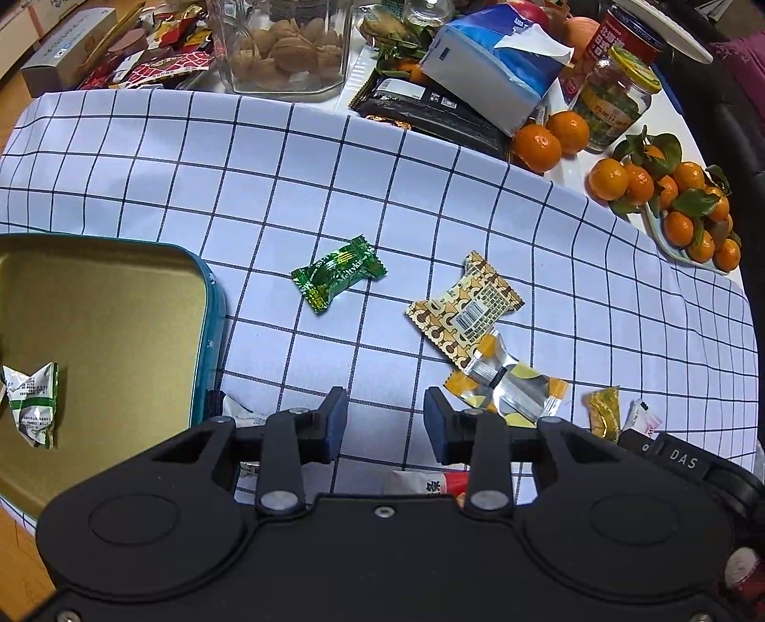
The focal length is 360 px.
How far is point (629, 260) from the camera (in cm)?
28.4
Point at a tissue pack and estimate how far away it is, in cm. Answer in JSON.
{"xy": [497, 72], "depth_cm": 22.3}
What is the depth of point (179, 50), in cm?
25.5
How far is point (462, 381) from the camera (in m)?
0.225
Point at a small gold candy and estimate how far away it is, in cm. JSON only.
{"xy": [604, 412], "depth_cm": 22.0}
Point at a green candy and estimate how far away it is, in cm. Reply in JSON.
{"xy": [337, 273], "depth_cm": 22.0}
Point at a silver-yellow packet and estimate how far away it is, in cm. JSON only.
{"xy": [509, 385], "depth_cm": 21.4}
